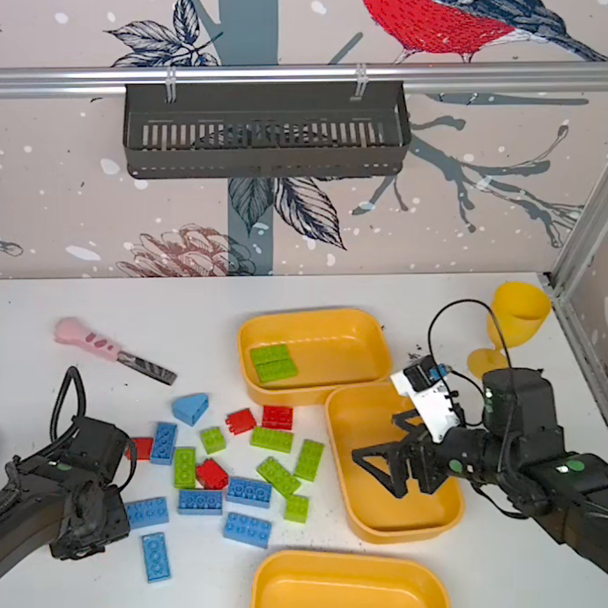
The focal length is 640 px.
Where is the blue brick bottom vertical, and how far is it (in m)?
(155, 550), 0.899 m
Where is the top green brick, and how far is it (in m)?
(283, 442), 1.007 m
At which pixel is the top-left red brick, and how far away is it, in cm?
(242, 422), 104.9 cm
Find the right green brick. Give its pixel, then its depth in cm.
(311, 454), 100.2 cm
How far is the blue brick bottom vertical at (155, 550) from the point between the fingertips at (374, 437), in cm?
34.5
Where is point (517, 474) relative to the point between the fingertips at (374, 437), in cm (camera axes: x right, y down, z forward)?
9.5, 0.6, -19.3
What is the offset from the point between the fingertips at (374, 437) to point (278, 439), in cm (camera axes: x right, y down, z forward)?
-10.8, 3.3, 19.3
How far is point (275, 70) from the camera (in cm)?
98.7
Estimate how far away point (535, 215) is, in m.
1.19
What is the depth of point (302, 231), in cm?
122.4
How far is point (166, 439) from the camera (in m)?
1.00
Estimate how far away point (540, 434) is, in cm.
64.1
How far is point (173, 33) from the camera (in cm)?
94.9
